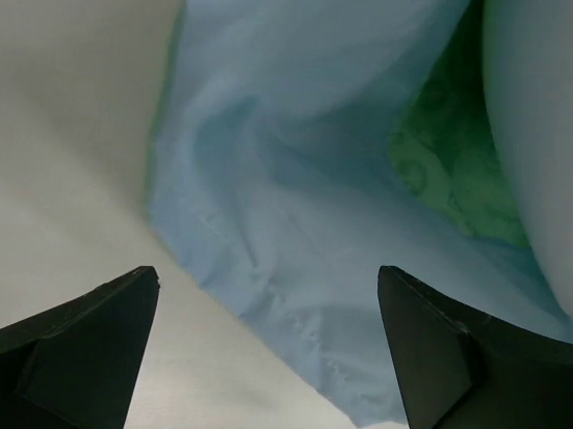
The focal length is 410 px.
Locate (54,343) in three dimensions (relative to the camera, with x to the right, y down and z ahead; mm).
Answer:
(-49, 27, 83)

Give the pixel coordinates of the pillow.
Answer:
(558, 121)

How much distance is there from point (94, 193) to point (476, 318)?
25.5 cm

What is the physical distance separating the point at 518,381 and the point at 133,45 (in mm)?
304

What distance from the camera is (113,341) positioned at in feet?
0.366

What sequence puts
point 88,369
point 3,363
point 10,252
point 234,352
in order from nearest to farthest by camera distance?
point 3,363
point 88,369
point 10,252
point 234,352

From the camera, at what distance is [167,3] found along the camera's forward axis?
30.1 cm

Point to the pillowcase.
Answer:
(287, 215)

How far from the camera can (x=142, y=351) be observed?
0.446 ft

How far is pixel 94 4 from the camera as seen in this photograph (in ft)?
0.893

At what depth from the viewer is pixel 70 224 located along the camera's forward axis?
0.872 ft

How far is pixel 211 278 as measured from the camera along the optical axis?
31.4cm

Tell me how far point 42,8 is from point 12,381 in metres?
0.265

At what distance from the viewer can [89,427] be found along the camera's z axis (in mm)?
96

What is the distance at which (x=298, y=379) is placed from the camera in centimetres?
38.4

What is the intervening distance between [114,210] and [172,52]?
4.90 inches

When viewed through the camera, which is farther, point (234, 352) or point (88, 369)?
point (234, 352)

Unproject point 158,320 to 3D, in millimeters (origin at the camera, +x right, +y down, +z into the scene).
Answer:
(-96, 80, 302)
